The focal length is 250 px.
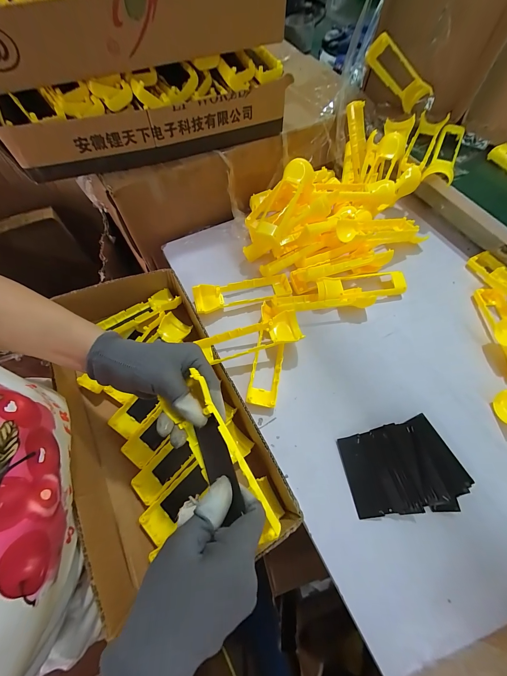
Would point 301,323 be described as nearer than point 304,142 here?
Yes

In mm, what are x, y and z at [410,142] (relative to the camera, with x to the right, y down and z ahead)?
(319, -398, 516)

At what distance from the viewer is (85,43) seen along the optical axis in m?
0.335

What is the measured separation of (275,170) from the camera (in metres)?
0.524

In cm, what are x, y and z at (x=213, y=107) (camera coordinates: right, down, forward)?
(-6.0, -34.9, 38.4)

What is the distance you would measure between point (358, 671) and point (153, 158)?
2.779ft

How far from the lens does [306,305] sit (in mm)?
404

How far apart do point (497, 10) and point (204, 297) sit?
2.515 feet

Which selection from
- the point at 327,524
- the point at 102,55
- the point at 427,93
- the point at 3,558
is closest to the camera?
the point at 3,558

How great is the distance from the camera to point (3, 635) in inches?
6.06

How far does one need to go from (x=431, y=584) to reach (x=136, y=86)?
0.731m

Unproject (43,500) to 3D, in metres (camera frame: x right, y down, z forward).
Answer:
(-0.166, 0.128, 0.201)

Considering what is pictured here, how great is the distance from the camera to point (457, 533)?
12.00 inches

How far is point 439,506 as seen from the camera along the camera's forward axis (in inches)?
12.34

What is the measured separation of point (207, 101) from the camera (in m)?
0.378

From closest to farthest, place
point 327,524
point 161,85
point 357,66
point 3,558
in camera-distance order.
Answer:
point 3,558 < point 327,524 < point 161,85 < point 357,66

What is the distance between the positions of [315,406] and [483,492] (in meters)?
0.230

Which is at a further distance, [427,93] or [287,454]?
[427,93]

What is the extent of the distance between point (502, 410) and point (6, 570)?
0.557 m

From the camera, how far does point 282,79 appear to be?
1.308 feet

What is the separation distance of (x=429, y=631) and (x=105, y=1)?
2.519ft

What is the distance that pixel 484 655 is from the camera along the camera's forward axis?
0.808 ft
